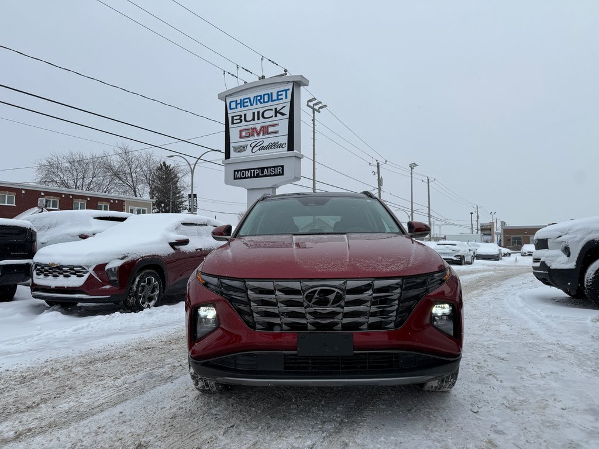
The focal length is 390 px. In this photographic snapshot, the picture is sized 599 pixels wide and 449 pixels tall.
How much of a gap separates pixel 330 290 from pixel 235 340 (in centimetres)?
62

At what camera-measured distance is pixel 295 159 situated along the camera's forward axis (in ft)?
43.2

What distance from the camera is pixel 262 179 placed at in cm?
1363

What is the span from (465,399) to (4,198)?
39.0m

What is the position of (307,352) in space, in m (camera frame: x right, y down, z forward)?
(0.05, 0.71, 2.15)

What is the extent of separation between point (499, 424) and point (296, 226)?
2.14 m

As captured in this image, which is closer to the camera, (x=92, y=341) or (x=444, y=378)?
(x=444, y=378)

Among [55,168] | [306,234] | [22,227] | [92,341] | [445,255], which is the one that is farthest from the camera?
[55,168]

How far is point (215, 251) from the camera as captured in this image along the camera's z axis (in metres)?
2.90

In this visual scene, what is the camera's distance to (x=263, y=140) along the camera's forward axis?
1380 cm

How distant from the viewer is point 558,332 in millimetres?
4582

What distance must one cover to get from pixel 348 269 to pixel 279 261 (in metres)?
0.43

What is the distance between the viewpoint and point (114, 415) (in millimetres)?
2535

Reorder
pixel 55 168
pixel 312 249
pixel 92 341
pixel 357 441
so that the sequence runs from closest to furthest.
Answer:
pixel 357 441 < pixel 312 249 < pixel 92 341 < pixel 55 168

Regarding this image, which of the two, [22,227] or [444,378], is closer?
[444,378]

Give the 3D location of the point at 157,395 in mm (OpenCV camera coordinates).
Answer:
(-1047, 1262, 2852)

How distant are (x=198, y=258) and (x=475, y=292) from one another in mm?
6049

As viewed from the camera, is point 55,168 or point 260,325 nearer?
point 260,325

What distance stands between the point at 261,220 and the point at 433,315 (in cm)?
200

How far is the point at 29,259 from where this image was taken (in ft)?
20.8

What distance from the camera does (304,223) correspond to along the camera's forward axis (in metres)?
3.69

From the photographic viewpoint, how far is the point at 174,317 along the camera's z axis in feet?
19.0

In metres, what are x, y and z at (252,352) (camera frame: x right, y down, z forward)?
(-0.27, 0.74, 2.22)
